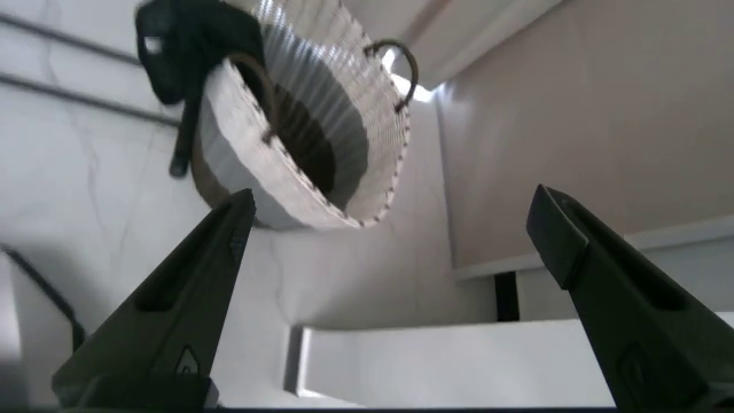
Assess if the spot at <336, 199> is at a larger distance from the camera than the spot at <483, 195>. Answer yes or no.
No

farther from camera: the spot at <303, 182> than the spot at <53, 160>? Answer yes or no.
No

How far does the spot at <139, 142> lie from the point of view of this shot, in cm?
89 cm

